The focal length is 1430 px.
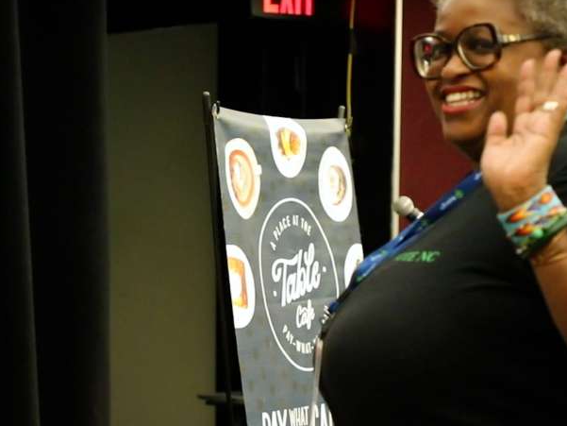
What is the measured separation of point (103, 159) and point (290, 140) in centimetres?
47

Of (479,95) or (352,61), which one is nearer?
(479,95)

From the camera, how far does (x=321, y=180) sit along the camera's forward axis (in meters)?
3.68

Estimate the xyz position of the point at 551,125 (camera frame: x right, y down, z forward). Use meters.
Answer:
(0.26, -0.08, 1.41)

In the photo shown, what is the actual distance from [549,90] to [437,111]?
6.9 inches

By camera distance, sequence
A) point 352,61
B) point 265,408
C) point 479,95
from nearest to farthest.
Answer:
1. point 479,95
2. point 265,408
3. point 352,61

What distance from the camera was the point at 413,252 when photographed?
1553 millimetres

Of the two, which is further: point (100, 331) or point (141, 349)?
point (141, 349)

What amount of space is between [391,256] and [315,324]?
1.97 m

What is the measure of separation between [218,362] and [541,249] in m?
3.31

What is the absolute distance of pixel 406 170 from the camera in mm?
4538

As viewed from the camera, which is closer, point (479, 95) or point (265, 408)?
point (479, 95)

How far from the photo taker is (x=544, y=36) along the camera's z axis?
60.8 inches

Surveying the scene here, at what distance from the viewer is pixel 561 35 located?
5.08 ft

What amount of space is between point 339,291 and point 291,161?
360 mm

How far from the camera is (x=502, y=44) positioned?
5.03 ft

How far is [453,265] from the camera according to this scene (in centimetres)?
149

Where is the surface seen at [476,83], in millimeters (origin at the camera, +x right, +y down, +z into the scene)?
(203, -136, 1540)

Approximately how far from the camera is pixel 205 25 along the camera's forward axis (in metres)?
4.58

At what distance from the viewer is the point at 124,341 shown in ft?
16.0

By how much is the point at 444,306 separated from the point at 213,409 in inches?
126

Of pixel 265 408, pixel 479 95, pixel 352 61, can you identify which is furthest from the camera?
pixel 352 61

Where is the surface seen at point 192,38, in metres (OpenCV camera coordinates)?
(-0.29, -0.56, 4.63)
